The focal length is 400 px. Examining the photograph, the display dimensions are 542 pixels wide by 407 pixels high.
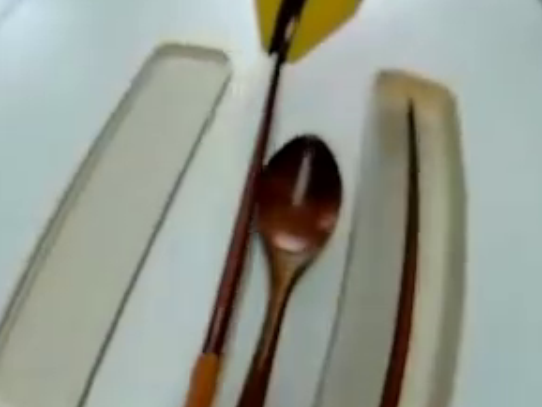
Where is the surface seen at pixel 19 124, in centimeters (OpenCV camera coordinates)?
(-15.8, -5.6, 21.3)

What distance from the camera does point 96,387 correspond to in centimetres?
14.1

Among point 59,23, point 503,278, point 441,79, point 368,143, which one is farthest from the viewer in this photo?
point 59,23

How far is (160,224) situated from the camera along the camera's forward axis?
7.14 inches

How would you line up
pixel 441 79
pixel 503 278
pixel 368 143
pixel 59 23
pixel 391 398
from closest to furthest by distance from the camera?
pixel 391 398 → pixel 503 278 → pixel 368 143 → pixel 441 79 → pixel 59 23

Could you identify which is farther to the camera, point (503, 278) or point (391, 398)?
point (503, 278)

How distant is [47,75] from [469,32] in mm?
336

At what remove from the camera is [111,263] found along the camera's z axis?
0.17 m

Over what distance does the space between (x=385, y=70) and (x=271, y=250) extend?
0.12 m

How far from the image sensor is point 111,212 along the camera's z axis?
0.598 ft

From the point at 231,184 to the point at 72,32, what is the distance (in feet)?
0.65

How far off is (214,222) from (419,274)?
0.10 metres

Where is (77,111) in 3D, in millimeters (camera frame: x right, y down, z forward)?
(-116, -60, 217)

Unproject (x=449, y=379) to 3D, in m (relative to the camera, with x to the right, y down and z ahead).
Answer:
(0.084, 0.074, 0.151)

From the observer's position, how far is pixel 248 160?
20.1 cm

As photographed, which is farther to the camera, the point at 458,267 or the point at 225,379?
the point at 458,267

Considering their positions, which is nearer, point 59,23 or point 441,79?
point 441,79

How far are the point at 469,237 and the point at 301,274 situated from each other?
0.09 metres

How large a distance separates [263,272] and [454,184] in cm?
11.6

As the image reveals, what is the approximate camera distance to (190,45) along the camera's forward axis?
0.24 metres

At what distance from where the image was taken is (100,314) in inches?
6.17

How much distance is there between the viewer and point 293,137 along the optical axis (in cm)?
19.1

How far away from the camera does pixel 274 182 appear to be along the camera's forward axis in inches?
7.09
